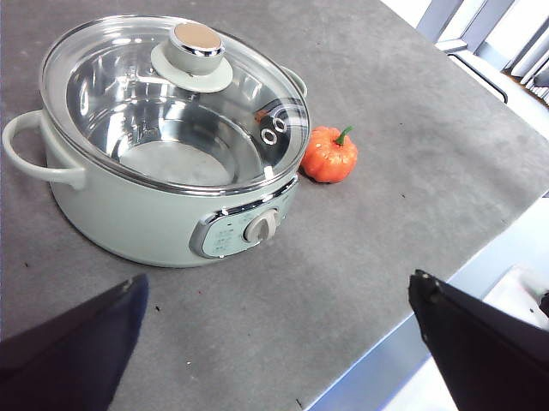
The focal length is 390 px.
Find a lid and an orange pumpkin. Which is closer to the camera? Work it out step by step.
Lid: at (165, 100), depth: about 45.1 cm
Orange pumpkin: at (328, 160), depth: about 52.3 cm
Comparison: 45.1 < 52.3
Closer: lid
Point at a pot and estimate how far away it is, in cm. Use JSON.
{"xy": [174, 128], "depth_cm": 48.5}
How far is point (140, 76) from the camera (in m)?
0.412
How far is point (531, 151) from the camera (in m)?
0.810
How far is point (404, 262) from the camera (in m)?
0.511
